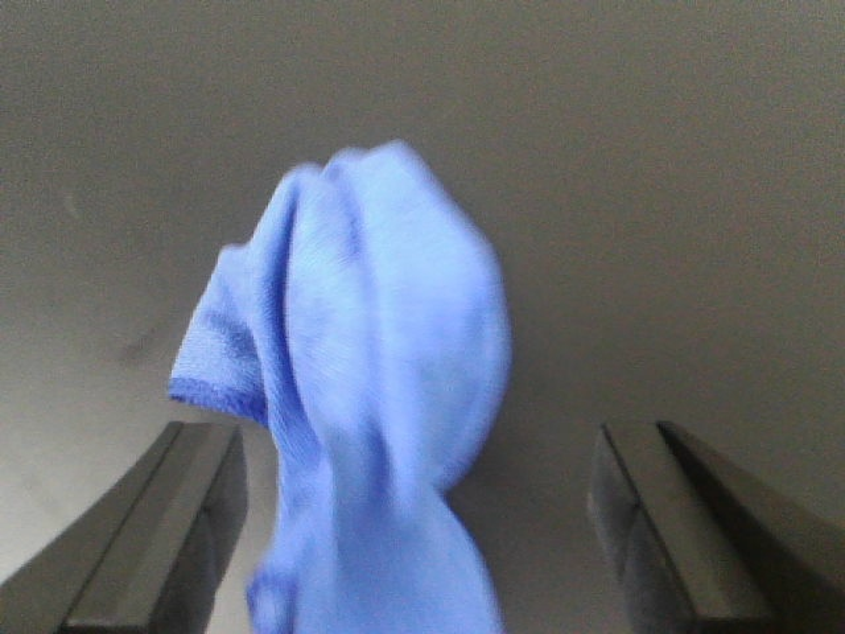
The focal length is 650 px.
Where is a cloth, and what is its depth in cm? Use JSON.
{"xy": [384, 398], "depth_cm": 19.3}
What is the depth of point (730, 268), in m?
0.261
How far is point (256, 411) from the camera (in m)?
0.206
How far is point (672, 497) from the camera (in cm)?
8.8
